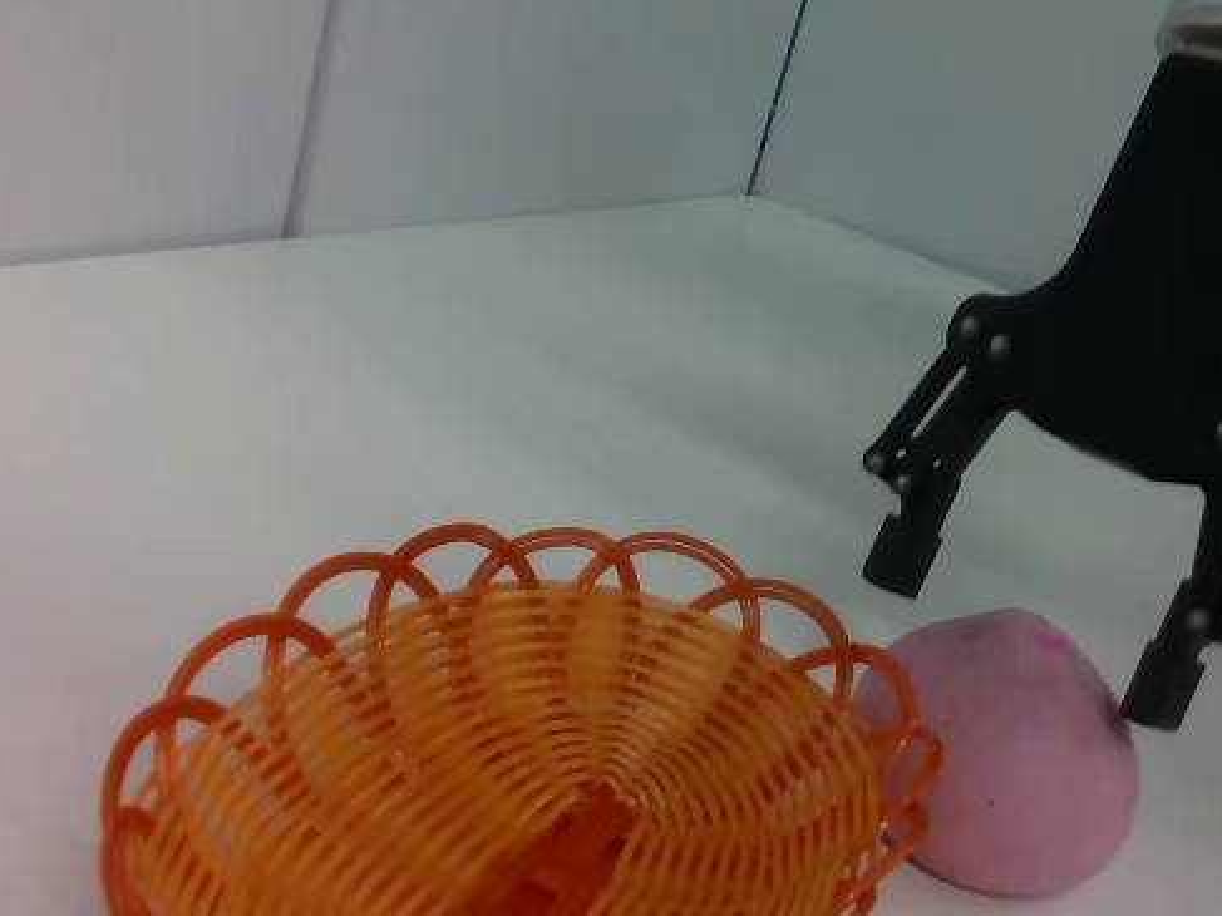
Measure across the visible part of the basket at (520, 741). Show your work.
Actual size ≈ 14.2 cm
Opposite edges: (136, 720), (917, 720)
Apparent size = 917 - 136 = 781 px
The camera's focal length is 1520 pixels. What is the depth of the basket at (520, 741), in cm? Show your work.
Distance from the camera = focal length · actual size / apparent size = 1520 · 14.2 / 781 = 27.6 cm
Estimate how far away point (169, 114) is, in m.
0.531
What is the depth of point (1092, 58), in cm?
79.5
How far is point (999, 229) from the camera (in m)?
0.833
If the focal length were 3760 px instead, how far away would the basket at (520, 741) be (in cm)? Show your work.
Distance from the camera = focal length · actual size / apparent size = 3760 · 14.2 / 781 = 68.4 cm
